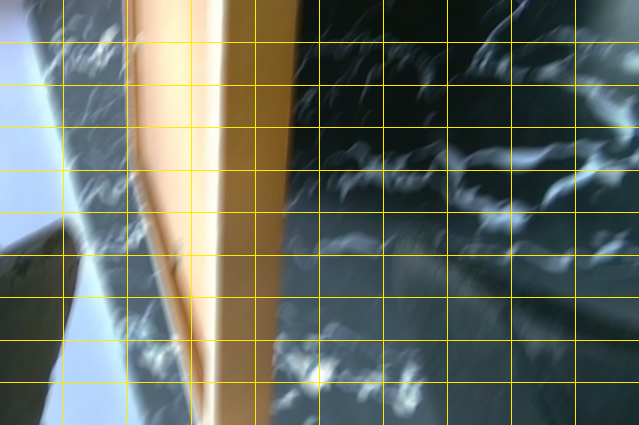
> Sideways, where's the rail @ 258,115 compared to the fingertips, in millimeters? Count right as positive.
6
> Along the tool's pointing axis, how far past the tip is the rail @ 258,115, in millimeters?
22
